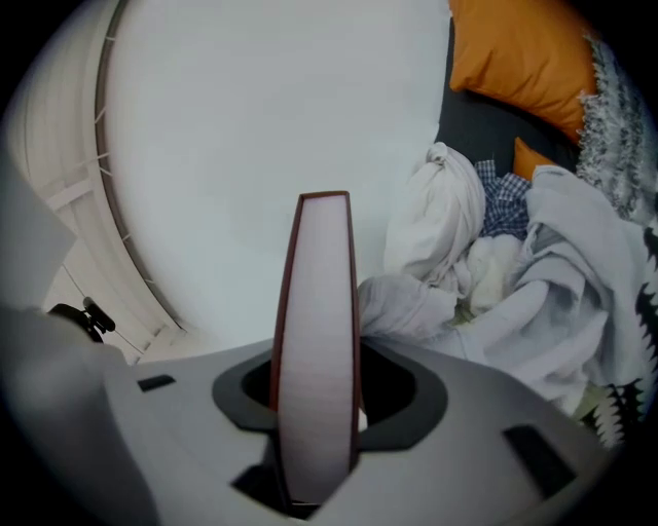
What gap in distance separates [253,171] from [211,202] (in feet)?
0.738

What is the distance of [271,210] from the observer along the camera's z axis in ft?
1.416

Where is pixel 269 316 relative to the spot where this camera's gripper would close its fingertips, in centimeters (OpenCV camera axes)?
(-32.2, 26.0, 69.9)

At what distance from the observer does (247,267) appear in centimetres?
60.1

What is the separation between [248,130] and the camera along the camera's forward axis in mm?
304

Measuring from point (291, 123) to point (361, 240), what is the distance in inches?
13.90

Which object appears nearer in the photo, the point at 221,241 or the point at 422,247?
the point at 422,247

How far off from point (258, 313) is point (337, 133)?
89.6 cm

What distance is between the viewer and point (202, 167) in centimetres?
37.7

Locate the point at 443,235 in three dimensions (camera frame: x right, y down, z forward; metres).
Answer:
(0.180, -0.039, 0.209)

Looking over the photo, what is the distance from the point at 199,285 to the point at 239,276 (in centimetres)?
43.0

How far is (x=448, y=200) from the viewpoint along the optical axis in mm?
194

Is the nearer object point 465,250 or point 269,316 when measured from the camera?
point 465,250

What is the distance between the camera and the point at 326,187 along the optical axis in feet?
1.204

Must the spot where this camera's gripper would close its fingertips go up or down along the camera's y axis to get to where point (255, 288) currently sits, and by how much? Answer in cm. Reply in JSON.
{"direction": "down", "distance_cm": 7.4}

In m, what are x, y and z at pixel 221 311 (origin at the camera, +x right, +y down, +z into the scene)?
(-0.761, 0.362, 0.942)

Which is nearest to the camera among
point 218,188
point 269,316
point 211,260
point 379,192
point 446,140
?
point 446,140

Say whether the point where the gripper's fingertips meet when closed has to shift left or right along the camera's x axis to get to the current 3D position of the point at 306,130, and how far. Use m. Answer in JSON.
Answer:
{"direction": "left", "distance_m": 0.044}

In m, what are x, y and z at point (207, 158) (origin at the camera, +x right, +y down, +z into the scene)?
(-0.381, -0.320, 0.357)

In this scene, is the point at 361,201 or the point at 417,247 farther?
the point at 361,201

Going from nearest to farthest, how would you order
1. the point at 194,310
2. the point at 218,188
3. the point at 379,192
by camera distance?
the point at 379,192
the point at 218,188
the point at 194,310

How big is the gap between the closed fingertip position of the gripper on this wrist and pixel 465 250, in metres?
0.264

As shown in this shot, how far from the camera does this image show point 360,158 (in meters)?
0.313

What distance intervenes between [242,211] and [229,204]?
5.3 cm

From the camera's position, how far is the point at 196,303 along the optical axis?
1.006m

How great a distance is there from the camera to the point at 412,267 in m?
0.257

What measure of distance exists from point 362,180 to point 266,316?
0.818 meters
